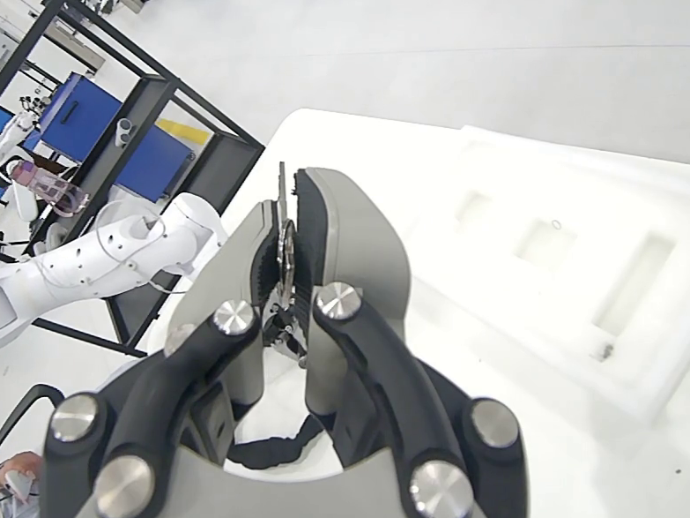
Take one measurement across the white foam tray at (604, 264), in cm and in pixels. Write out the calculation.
Actual size ≈ 21.1 cm
Edges: (519, 343), (628, 161)
Size in the image = √((628 − 519)² + (343 − 161)²) = 212 px
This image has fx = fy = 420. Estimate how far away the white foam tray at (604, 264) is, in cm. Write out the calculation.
Depth = focal length × actual size / size in the image = 420 × 21.1 / 212 = 41.8 cm
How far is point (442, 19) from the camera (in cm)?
175.3
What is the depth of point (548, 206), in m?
0.445
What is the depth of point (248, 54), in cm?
290.2
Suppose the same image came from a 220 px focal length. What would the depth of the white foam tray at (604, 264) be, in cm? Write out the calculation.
Depth = focal length × actual size / size in the image = 220 × 21.1 / 212 = 21.9 cm
